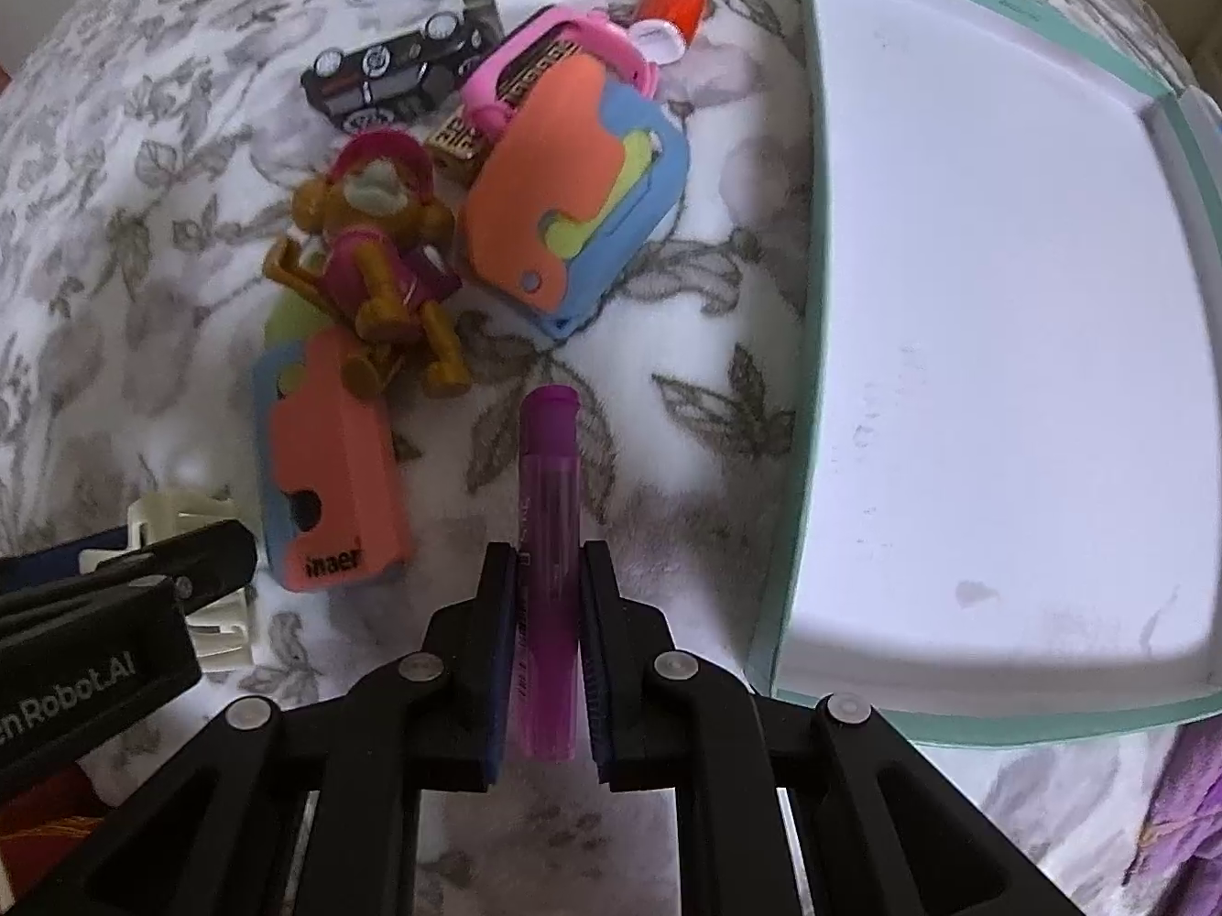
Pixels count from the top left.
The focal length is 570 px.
Could you estimate how far the white tray at (1003, 376) is from the camera?
125mm
how wide would u say the purple marker at (549, 572) is
12mm
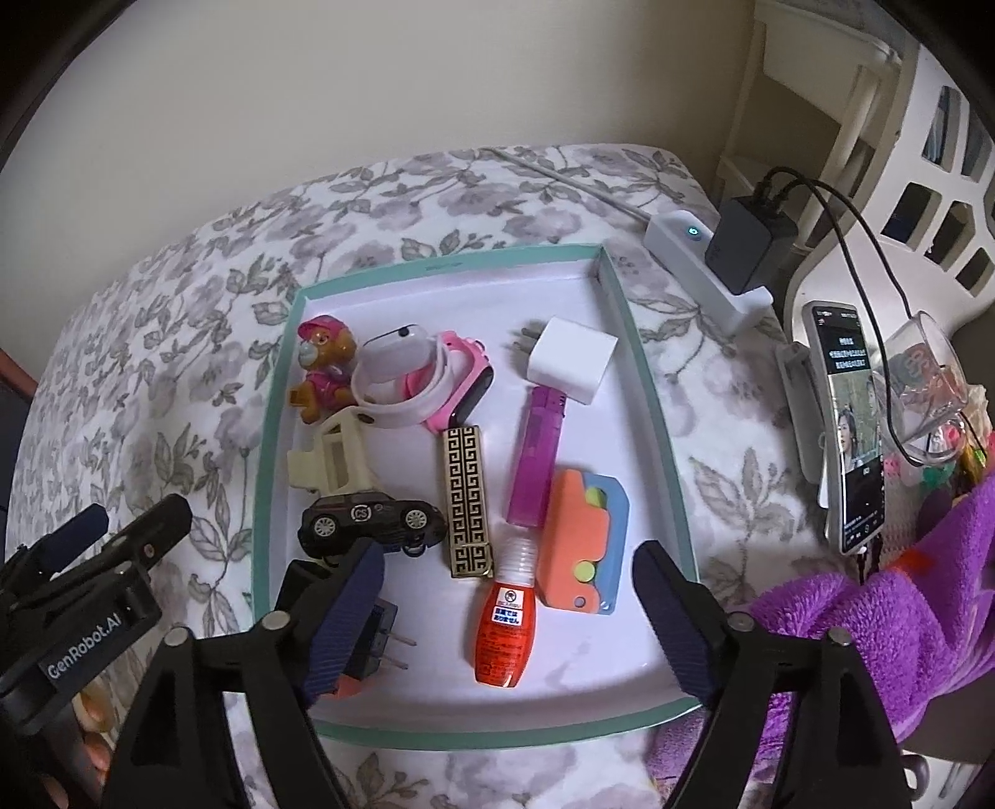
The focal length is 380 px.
Could you estimate how far the purple lighter at (538, 460) is from the camera?
205mm
how wide would u say the gold-patterned lighter at (469, 498) is
20mm
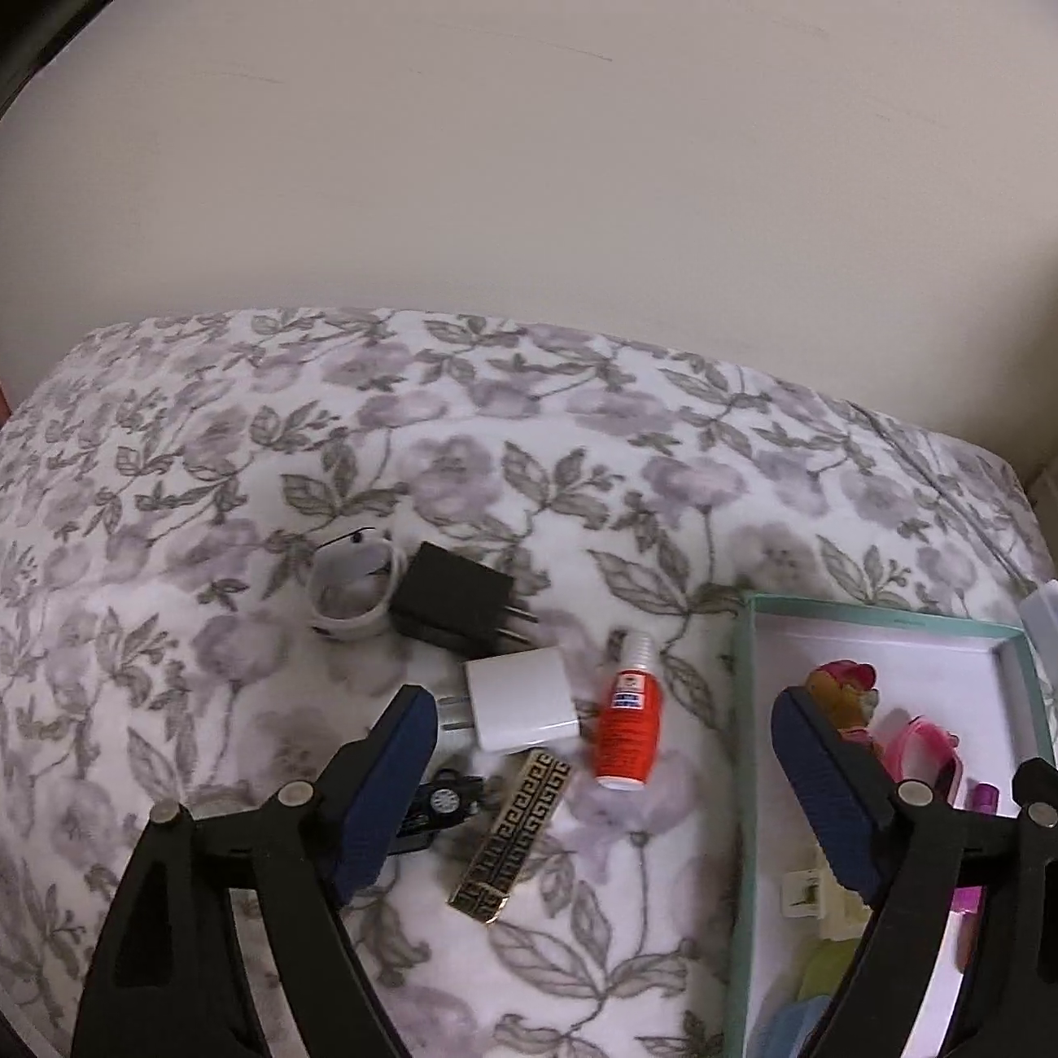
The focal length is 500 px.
Could you estimate how far the black charger at (453, 607) is from the camera?
220mm
how wide would u say the orange glue bottle at (628, 725) is
29mm
